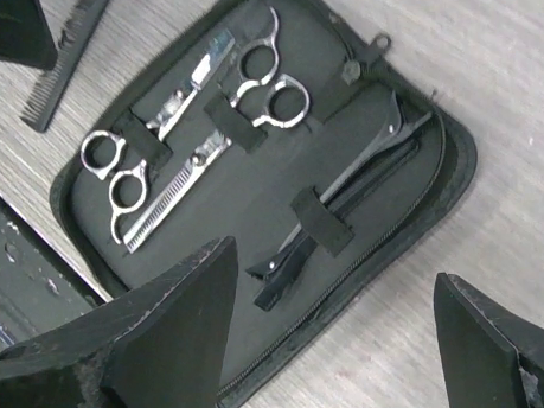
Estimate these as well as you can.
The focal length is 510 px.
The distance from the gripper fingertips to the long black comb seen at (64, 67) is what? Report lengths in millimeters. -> 289 mm.
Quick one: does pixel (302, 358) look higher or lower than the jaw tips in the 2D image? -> Lower.
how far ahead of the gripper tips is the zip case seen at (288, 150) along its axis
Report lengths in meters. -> 0.138 m.
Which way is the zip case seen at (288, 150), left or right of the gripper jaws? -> Left.
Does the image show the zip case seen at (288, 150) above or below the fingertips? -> Above.
